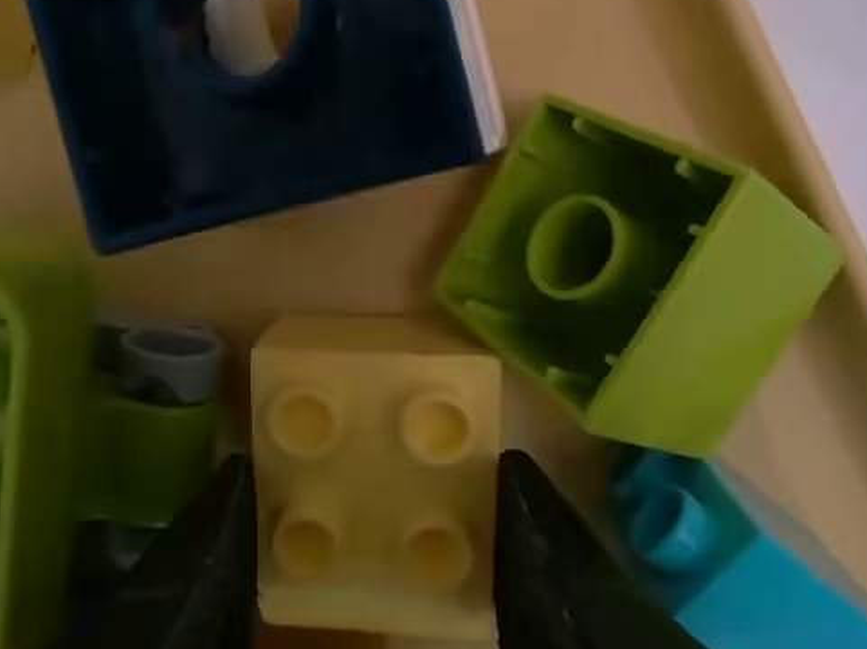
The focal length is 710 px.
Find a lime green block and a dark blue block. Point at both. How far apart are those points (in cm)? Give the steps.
Lime green block: at (727, 323), depth ≈ 8.1 cm
Dark blue block: at (105, 73), depth ≈ 6.6 cm
Offset in the image plane ≈ 7.1 cm
Depth offset = 8.1 - 6.6 = 1.5 cm
Straight-line distance = √(offset in the image plane² + depth offset²) = √(7.1² + 1.5²) = 7.3 cm
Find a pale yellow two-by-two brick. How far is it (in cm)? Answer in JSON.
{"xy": [375, 478], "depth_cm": 8.9}
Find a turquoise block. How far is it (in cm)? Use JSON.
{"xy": [781, 574], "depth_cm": 7.5}
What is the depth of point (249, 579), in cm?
9.1
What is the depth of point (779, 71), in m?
0.10
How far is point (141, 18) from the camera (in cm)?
6.6
